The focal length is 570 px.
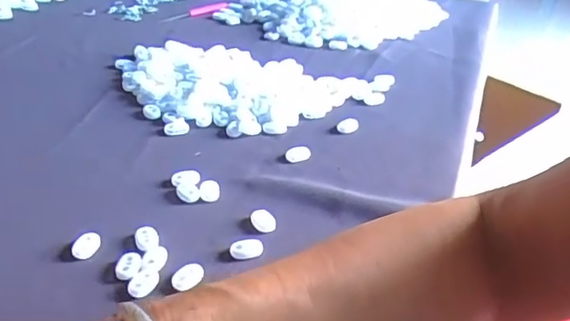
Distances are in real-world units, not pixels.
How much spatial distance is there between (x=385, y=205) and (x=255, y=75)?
0.766 feet

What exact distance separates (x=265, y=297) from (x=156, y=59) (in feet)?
1.39

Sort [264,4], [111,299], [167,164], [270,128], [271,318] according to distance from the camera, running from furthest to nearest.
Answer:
[264,4] → [270,128] → [167,164] → [111,299] → [271,318]

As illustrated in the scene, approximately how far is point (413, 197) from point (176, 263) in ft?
0.67

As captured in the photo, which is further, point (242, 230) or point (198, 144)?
point (198, 144)

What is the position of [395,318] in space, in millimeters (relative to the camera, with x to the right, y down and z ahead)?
(62, 87, 315)

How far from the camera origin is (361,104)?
23.91 inches

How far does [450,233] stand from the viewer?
329 millimetres

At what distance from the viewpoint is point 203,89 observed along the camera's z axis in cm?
58.7

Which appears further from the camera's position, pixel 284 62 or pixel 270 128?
pixel 284 62

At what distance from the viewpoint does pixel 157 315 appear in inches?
10.65

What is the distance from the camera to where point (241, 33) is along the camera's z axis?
0.80 m

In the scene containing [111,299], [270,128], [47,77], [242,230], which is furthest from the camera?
[47,77]

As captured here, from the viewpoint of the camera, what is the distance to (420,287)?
31.7 cm

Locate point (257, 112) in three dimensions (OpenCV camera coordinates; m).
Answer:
(-0.027, -0.048, 0.567)

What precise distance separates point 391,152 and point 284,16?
32.9 centimetres

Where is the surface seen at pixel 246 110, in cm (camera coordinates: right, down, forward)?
(-3.8, -4.9, 56.9)

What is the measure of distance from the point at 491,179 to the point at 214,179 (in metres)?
2.46

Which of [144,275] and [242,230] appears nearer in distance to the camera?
[144,275]

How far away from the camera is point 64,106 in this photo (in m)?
0.58

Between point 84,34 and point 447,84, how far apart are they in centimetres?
45.6

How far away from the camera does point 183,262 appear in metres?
0.40

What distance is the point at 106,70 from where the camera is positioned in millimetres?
654
